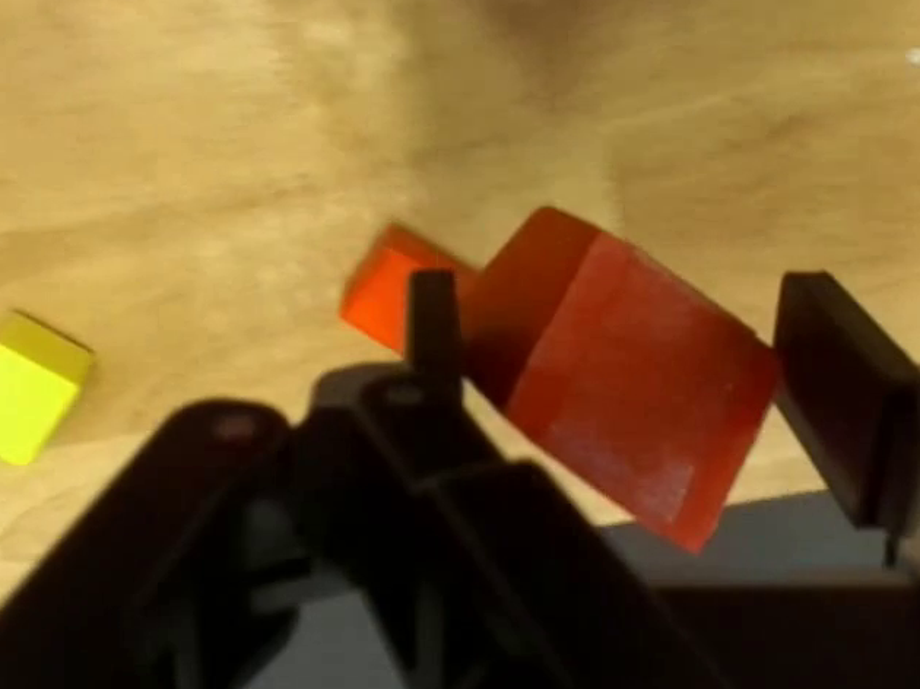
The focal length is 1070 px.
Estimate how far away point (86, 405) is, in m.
0.34
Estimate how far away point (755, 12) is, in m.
0.28
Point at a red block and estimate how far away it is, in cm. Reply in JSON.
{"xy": [641, 375], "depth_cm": 15.1}
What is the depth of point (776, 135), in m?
0.30
